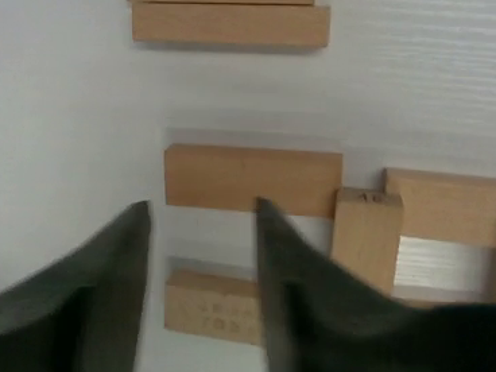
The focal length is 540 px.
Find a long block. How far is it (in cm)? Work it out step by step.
Pixel: (456, 208)
Edge pixels: (484, 245), (491, 178)
Span in pixels = sqrt((491 - 484)^2 + (245 - 178)^2) = 67 px
Actual span: about 2.6 cm
Distance from the camera = focal length * actual span / span in pixels = 540 * 2.6 / 67 = 21.0 cm
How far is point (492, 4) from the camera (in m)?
0.198
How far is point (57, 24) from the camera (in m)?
0.239
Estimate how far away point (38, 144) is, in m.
0.256
